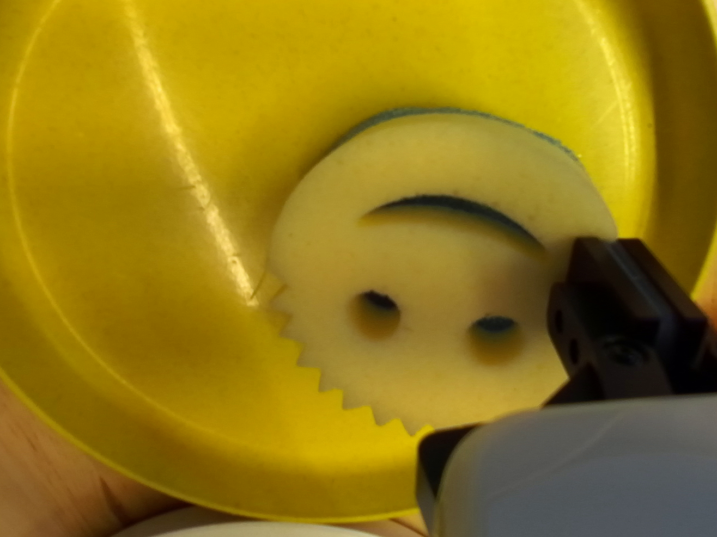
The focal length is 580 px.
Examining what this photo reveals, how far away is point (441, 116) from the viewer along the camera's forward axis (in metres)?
0.145

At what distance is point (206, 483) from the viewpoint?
236 millimetres

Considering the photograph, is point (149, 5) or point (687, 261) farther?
point (687, 261)

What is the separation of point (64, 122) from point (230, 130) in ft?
0.166

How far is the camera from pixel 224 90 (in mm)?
184

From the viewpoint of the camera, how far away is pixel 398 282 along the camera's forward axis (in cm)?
16.3

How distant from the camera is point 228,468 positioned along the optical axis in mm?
243

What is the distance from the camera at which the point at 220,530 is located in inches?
10.64

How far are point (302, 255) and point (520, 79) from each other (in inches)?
3.60

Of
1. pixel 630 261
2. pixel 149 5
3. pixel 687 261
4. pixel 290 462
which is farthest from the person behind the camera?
pixel 290 462

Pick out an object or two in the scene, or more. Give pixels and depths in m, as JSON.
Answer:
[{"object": "yellow plate", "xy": [145, 335], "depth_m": 0.221}, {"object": "round sponge", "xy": [439, 259], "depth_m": 0.157}]

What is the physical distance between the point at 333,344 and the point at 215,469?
0.103m

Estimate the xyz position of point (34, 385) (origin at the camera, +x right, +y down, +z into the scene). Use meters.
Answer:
(-0.115, 0.042, 0.208)

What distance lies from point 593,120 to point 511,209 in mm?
70

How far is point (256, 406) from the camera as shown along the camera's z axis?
0.783 ft

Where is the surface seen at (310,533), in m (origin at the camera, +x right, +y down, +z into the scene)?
(-0.023, 0.126, 0.274)

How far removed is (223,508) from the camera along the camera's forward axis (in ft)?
0.767

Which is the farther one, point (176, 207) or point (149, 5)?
point (176, 207)
